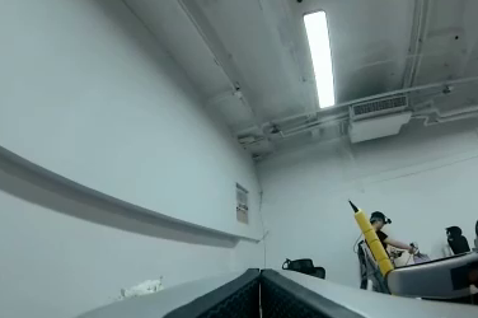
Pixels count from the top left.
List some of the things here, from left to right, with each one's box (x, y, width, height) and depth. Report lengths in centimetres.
- black office chair: [282, 258, 43, 21], 200.3 cm
- fluorescent ceiling light: [304, 11, 32, 98], 133.1 cm
- white air conditioner: [348, 95, 64, 49], 247.9 cm
- yellow tube: [350, 201, 44, 76], 16.6 cm

